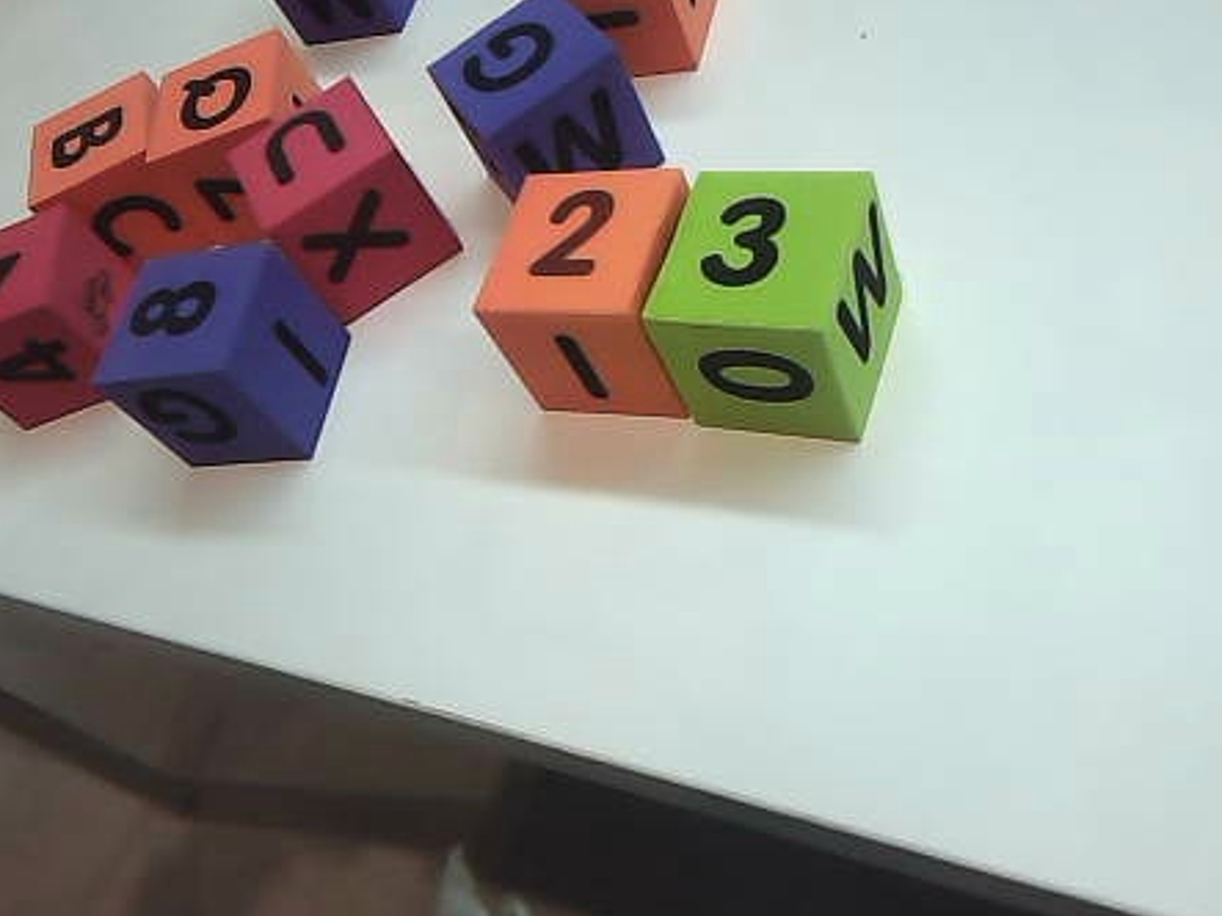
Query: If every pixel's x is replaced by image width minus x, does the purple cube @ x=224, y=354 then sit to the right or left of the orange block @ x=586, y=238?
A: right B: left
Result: A
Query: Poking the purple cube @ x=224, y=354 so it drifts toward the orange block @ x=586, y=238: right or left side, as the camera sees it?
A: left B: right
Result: A
